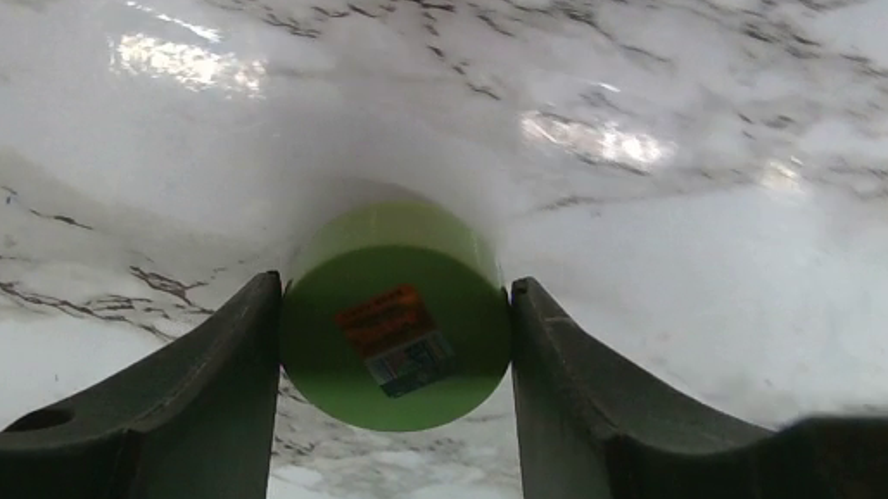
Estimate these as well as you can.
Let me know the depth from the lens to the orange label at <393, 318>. 136 mm
